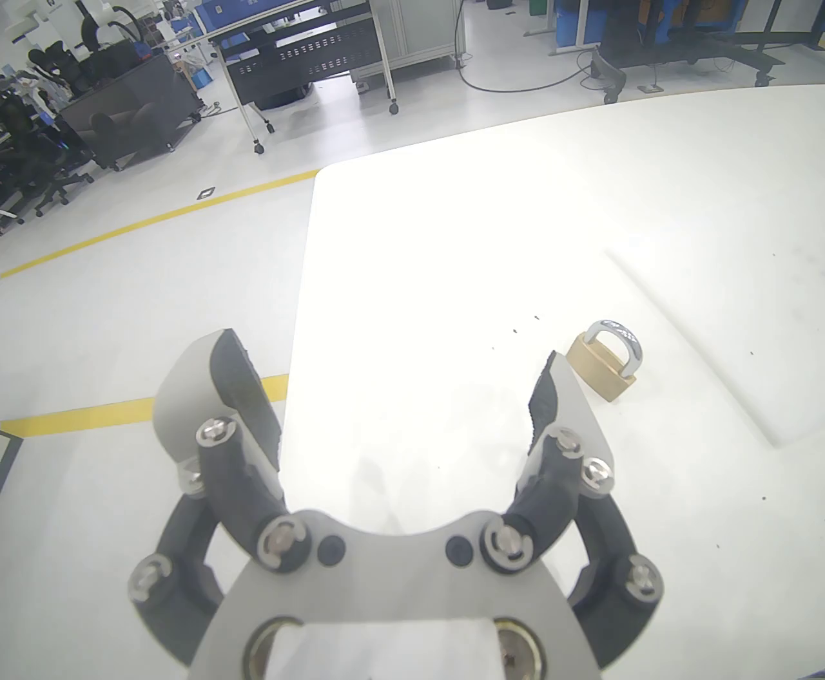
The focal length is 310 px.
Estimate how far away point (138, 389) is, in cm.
122.9
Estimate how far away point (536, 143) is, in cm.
39.8
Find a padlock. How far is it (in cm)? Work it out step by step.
Position in the image: (591, 360)
Edge pixels: (584, 332), (633, 382)
Span in pixels = sqrt((633 - 584)^2 + (382 - 332)^2) = 70 px
Physical span ≈ 4.4 cm
Depth = focal length * physical span / span in pixels = 310 * 4.4 / 70 = 19.5 cm
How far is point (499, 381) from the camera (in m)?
0.241
